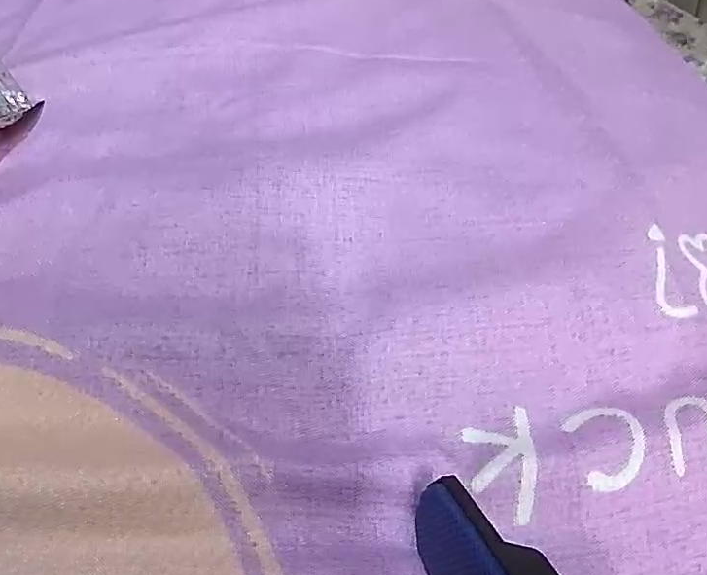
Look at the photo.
What is the distance between the camera and point (x=290, y=106)?
(A) 10.4 centimeters
(B) 19.6 centimeters
(C) 36.9 centimeters
(D) 69.6 centimeters
B
How far does point (x=387, y=244) sit from point (x=12, y=287)?
(A) 6.3 centimeters
(B) 9.8 centimeters
B
Nearer to camera: point (x=290, y=209), or point (x=12, y=287)?
(A) point (x=12, y=287)
(B) point (x=290, y=209)
A
Which is further off, point (x=602, y=13) or point (x=176, y=37)?
(A) point (x=602, y=13)
(B) point (x=176, y=37)
A
Let me know the depth of point (x=387, y=244).
(A) 15.3 centimeters
(B) 31.4 centimeters
A
How far does point (x=482, y=146) lie from the point of view of this shot?
(A) 18.5 centimeters
(B) 3.9 centimeters
(C) 1.8 centimeters
(D) 8.5 centimeters
A
Please give distance of point (x=290, y=209) from point (x=176, y=37).
(A) 6.1 centimeters
(B) 12.5 centimeters
B
For the log: distance between point (x=482, y=146) and point (x=290, y=106)?
(A) 3.3 centimeters
(B) 1.7 centimeters
(C) 6.5 centimeters
(D) 0.8 centimeters
C
